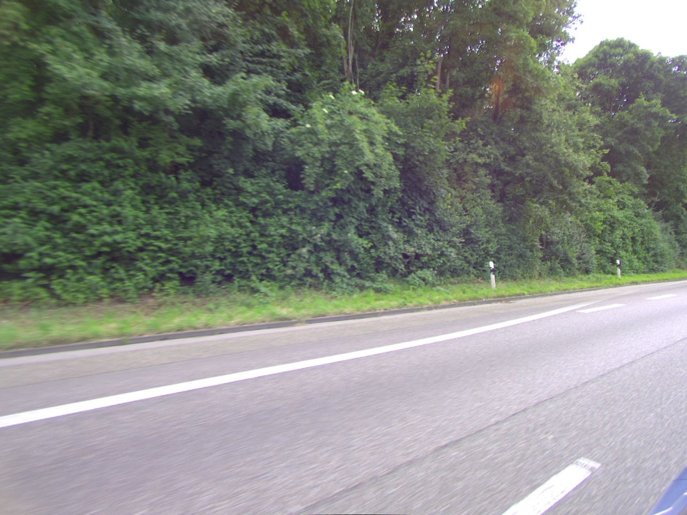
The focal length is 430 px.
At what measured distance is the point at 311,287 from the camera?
1274 centimetres

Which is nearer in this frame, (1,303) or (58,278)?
(1,303)

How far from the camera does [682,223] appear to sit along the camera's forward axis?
131 ft

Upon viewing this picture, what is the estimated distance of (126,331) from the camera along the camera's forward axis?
7.33m

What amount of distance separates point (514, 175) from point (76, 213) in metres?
17.7

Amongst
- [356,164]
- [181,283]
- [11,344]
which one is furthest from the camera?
[356,164]

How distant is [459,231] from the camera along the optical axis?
58.2ft

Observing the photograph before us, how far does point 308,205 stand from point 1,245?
688cm

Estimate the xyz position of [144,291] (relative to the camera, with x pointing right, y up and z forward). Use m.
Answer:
(-4.64, -0.76, 10.15)

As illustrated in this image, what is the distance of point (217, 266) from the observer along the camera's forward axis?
10920 millimetres

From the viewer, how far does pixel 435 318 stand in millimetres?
9942

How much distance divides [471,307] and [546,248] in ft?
43.9

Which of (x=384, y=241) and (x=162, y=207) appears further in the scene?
(x=384, y=241)

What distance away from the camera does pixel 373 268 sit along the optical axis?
14.8 metres

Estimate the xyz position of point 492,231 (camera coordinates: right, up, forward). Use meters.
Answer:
(6.77, 1.12, 19.04)

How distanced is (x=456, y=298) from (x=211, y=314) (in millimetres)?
7551

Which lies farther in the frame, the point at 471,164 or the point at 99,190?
the point at 471,164

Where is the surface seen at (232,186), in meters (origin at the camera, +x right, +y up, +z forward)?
(-3.20, 1.96, 12.41)

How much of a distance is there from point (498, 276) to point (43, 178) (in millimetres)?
16459

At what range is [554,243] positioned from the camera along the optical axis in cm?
2294

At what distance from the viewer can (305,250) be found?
12320 mm

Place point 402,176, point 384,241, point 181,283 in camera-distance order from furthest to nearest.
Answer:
point 402,176 > point 384,241 > point 181,283

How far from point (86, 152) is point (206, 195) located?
285 centimetres
